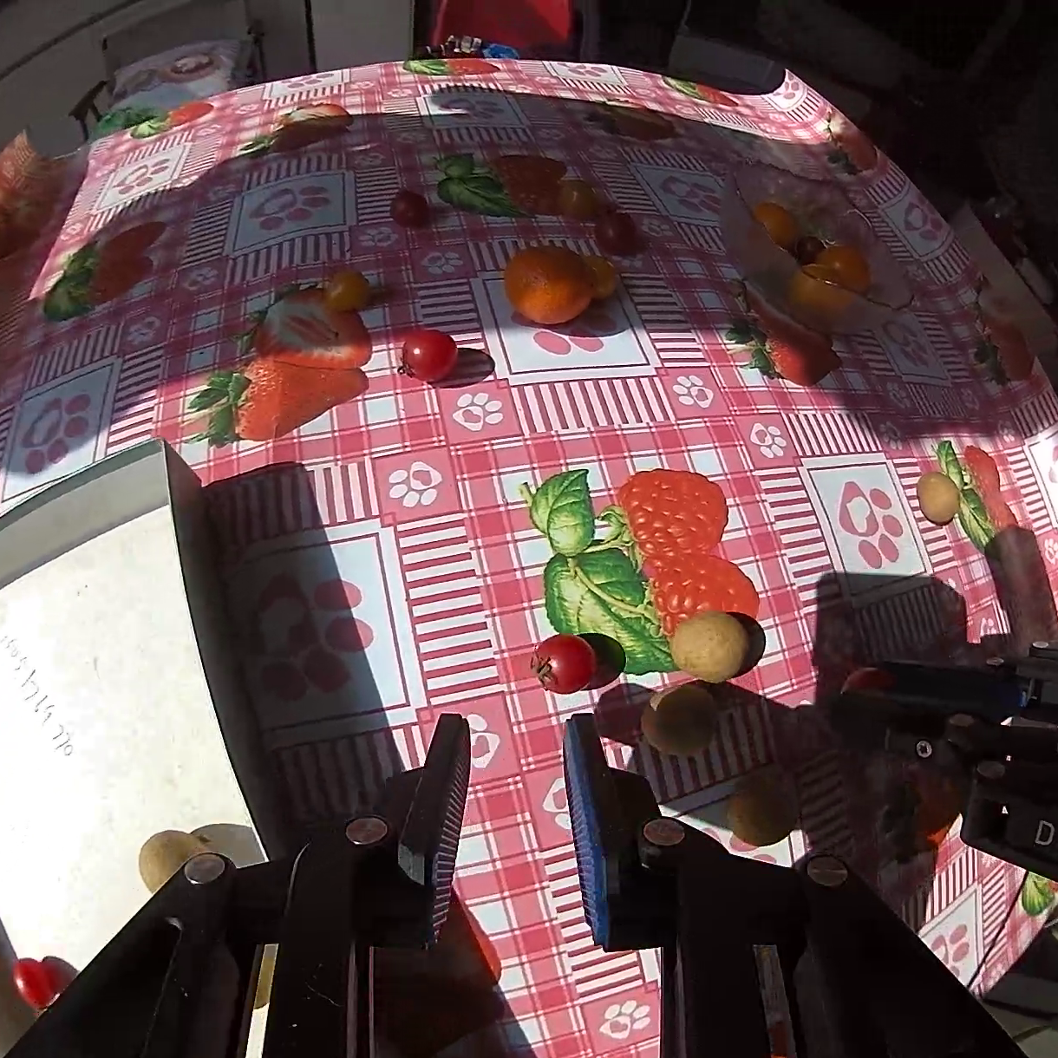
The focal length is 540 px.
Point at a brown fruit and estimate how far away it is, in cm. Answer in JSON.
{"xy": [708, 646], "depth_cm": 16.7}
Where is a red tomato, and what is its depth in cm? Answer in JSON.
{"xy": [563, 663], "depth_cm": 16.5}
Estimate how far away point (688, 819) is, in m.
0.172
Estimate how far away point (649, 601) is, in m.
0.191
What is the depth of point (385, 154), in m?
0.247
